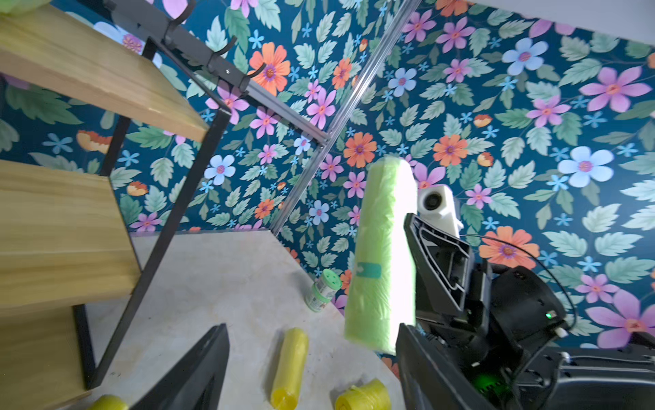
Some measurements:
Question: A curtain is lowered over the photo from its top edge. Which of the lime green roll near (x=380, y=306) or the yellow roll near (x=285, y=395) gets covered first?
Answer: The lime green roll.

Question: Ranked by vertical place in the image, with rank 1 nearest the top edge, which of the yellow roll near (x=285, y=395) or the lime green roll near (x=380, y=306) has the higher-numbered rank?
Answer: The yellow roll.

